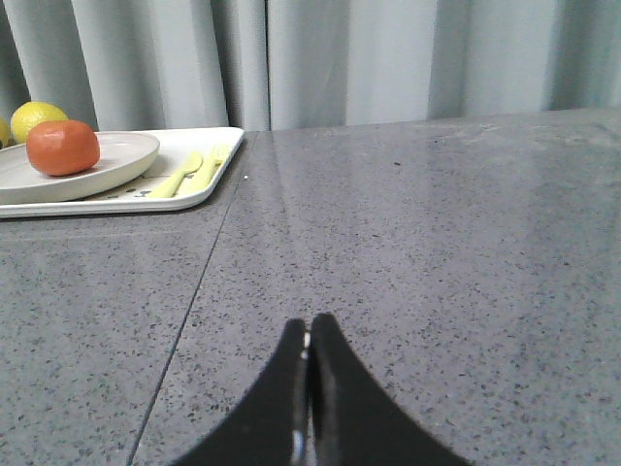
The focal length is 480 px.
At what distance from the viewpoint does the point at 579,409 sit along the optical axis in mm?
204

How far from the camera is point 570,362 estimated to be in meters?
0.230

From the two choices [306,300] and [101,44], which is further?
[101,44]

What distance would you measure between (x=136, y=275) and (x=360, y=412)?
0.934ft

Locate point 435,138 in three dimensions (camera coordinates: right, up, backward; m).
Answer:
(0.158, 0.103, -0.595)

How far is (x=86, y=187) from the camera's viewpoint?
44.6 cm

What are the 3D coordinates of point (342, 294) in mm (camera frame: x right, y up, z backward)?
(21, -45, -293)

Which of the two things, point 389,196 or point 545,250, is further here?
point 389,196

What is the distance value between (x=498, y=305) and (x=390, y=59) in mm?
483

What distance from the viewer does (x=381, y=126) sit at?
66.7 cm

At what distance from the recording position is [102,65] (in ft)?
2.183

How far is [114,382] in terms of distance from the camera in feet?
0.775

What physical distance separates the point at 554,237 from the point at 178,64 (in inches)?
20.88

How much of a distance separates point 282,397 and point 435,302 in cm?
21.7

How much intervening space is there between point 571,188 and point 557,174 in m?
0.038

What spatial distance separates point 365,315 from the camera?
272mm

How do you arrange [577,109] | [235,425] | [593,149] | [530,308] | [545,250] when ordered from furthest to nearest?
[577,109] → [593,149] → [545,250] → [530,308] → [235,425]

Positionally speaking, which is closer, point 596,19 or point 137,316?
point 137,316

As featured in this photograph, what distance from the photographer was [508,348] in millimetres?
241

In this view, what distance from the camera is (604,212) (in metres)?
0.376

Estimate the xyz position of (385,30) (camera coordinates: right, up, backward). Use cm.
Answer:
(10.7, 26.1, -65.6)

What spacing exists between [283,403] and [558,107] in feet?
2.482

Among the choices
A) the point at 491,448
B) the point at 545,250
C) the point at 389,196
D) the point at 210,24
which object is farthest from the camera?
the point at 210,24
